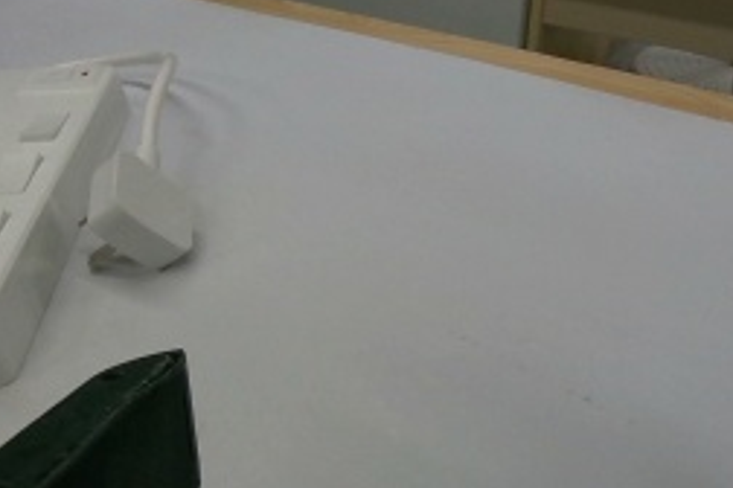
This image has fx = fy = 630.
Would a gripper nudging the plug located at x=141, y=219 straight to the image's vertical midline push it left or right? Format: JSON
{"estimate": "right"}
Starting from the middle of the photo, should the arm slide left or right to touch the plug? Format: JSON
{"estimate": "left"}
